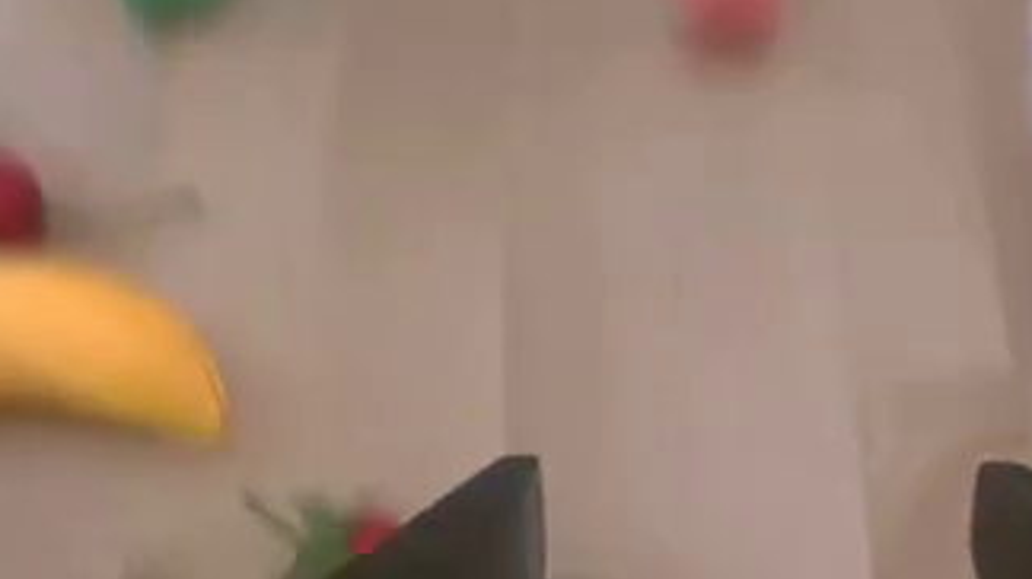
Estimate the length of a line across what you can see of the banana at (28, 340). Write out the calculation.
True span ≈ 3.7 cm
Opposite edges: (28, 256), (28, 408)
Span in the image = 408 - 256 = 152 px
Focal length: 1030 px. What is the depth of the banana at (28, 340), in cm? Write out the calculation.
Distance from the camera = focal length × true span / span in the image = 1030 × 3.7 / 152 = 25.1 cm
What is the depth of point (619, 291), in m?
0.286
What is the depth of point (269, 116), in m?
0.296
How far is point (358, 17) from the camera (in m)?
0.309
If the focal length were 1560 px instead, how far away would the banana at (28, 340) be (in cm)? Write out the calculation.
Distance from the camera = focal length × true span / span in the image = 1560 × 3.7 / 152 = 38.0 cm
